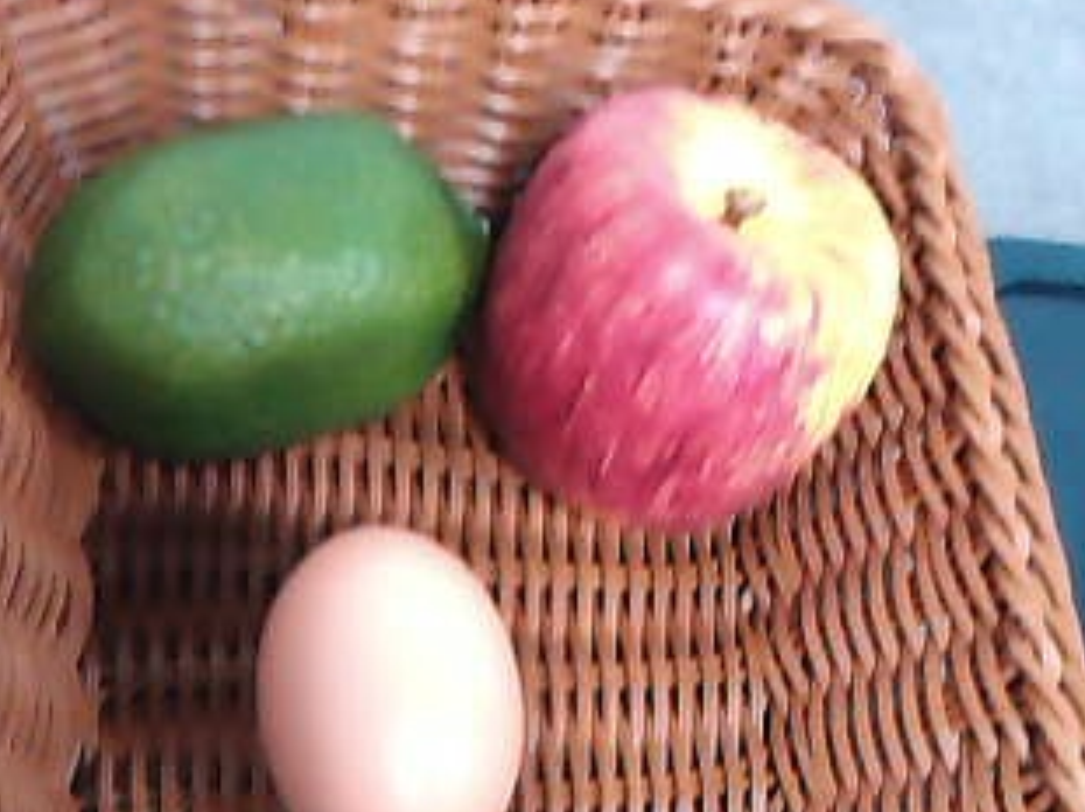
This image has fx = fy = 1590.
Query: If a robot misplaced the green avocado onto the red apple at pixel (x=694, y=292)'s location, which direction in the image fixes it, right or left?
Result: left
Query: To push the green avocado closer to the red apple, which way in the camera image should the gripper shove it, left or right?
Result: right
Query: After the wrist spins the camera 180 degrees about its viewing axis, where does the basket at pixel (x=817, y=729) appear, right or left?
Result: left
